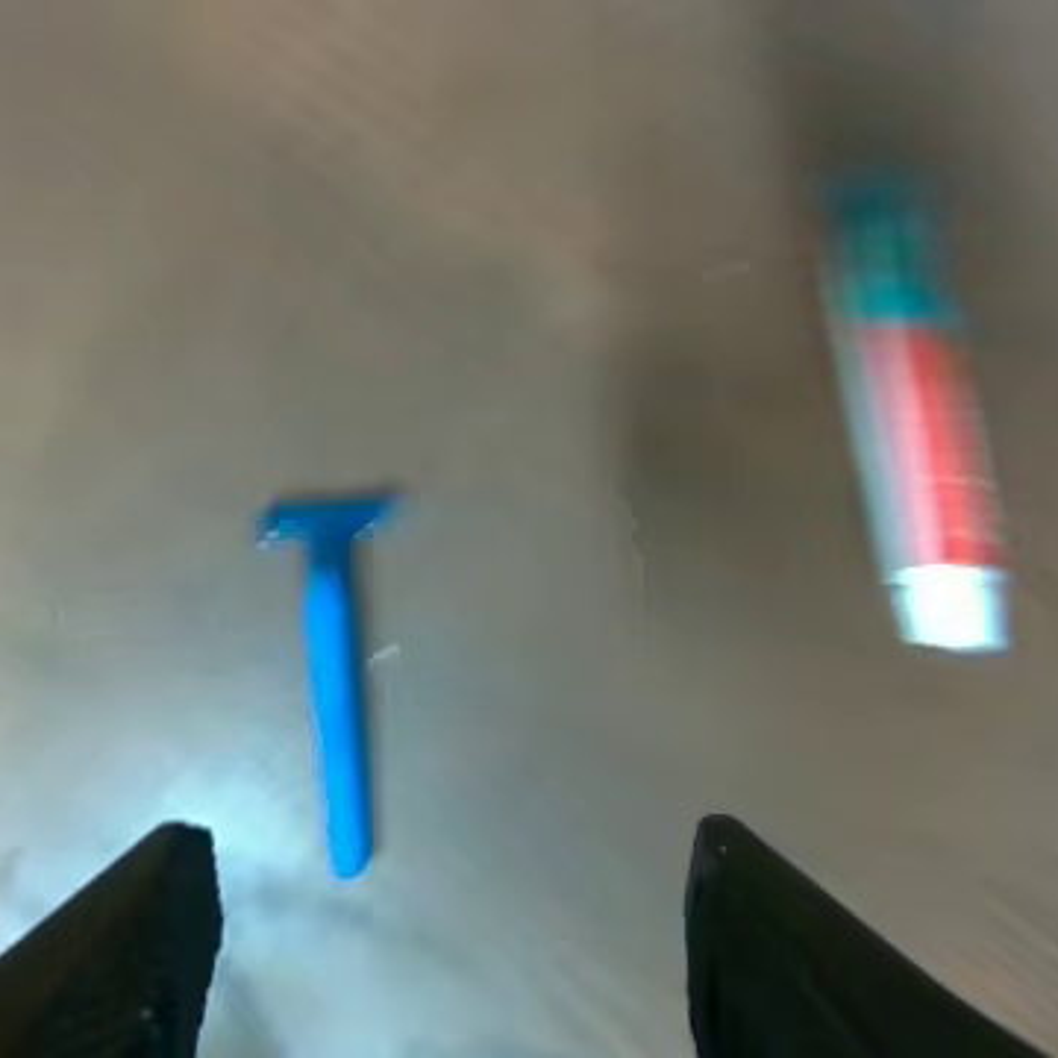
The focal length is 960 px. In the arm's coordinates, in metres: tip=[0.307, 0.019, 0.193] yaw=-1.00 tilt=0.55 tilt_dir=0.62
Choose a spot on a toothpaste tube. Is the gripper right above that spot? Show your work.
Toothpaste tube: pixel (912, 412)
Spot straight below the gripper: (442, 698)
Gap right in the picture ≈ 0.139 m
Gap up in the picture ≈ 0.088 m
Picture right, in the arm's axes = (cos(yaw), sin(yaw)) = (cos(-1.00), sin(-1.00)) = (0.540, -0.841)
Picture up, in the arm's axes = (-sin(yaw), cos(yaw)) = (0.841, 0.540)
Move = gap right * picture right + gap up * picture up = 0.139 * (0.540, -0.841) + 0.088 * (0.841, 0.540) = (0.149, -0.069) m
Target = tip + move = (0.307, 0.019) + (0.149, -0.069) = (0.456, -0.050) m
Distance to move = sqrt(0.149^2 + (-0.069)^2) = 0.164 m
Lined up (within 0.02 m)? 0.164 >= 0.02, so no
